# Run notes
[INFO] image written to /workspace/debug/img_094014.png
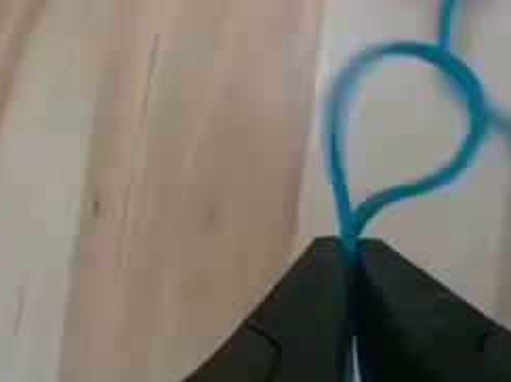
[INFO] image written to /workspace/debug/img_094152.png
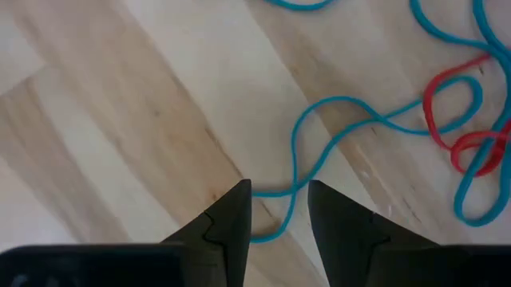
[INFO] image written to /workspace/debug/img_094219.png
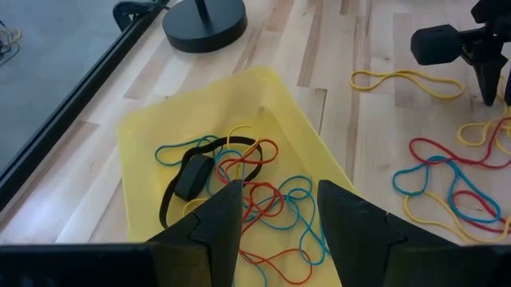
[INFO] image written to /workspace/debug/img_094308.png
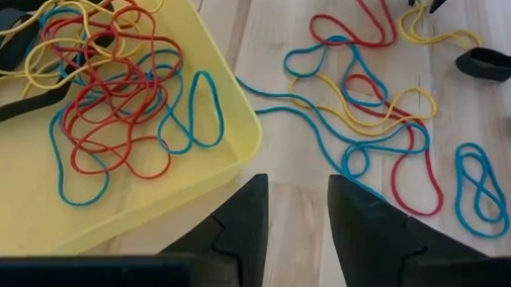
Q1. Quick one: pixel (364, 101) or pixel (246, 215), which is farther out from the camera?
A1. pixel (364, 101)

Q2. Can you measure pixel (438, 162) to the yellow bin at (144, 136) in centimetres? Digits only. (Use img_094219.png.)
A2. 33.8

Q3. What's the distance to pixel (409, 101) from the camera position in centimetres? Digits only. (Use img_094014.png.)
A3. 13.9

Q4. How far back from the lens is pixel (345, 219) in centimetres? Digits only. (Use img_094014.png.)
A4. 13.9

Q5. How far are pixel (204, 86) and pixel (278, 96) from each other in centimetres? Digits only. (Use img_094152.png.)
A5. 3.4

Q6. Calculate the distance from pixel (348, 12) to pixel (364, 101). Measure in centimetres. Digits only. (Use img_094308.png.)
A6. 9.8

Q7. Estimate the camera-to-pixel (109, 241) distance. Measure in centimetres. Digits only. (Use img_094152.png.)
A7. 12.6

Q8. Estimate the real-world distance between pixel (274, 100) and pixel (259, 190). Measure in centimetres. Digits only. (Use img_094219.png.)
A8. 11.5

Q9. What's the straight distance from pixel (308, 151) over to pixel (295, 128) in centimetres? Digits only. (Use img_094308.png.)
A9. 2.2

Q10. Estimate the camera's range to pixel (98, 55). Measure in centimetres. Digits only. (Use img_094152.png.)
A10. 11.3

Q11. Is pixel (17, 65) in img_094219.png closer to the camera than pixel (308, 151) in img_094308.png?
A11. no

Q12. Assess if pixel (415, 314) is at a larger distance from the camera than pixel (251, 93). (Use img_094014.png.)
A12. no

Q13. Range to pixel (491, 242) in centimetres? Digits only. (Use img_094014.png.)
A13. 14.1

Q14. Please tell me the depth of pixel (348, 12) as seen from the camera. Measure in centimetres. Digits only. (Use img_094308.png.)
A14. 31.2

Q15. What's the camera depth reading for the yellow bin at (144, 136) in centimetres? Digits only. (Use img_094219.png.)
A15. 31.2

